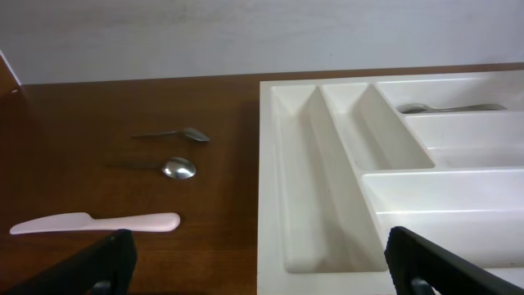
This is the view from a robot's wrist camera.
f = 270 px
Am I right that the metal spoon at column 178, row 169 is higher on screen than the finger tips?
Yes
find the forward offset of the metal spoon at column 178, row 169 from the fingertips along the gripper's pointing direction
Approximately 0.212 meters
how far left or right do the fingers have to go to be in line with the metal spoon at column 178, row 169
Left by 0.103 meters
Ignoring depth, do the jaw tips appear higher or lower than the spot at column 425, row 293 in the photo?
Higher
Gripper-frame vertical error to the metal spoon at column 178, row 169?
Down by 0.095 meters
